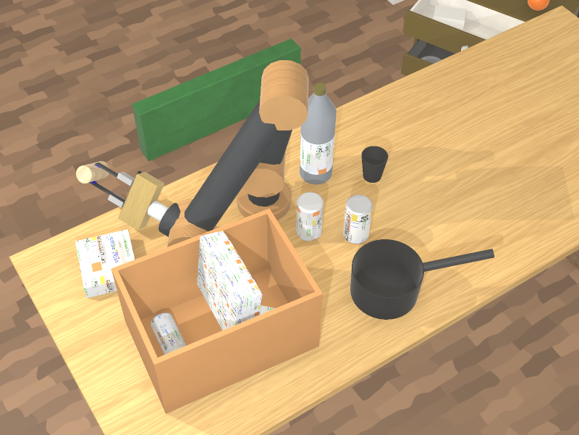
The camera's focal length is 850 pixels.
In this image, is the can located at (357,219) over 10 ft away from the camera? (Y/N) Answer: N
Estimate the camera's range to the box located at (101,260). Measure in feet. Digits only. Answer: 6.7
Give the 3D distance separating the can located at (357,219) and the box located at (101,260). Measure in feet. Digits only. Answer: 2.1
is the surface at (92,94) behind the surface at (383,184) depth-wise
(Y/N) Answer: Y
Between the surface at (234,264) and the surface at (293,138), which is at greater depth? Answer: surface at (293,138)
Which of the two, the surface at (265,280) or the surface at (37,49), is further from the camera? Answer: surface at (37,49)
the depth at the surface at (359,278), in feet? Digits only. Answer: 6.8
